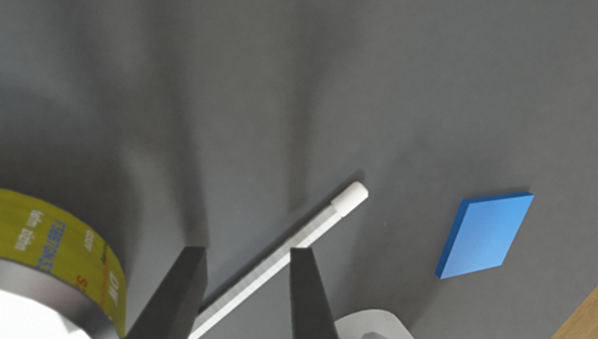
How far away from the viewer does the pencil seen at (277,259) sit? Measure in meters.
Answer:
0.131 m.
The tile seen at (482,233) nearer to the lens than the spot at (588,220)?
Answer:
Yes.
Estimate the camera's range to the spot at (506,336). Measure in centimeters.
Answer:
27.0 cm.
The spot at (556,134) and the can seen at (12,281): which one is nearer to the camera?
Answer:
The can seen at (12,281).
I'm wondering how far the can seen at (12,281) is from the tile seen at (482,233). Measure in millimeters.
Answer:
196 mm.
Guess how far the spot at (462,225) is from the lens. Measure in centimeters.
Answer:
17.4 cm.
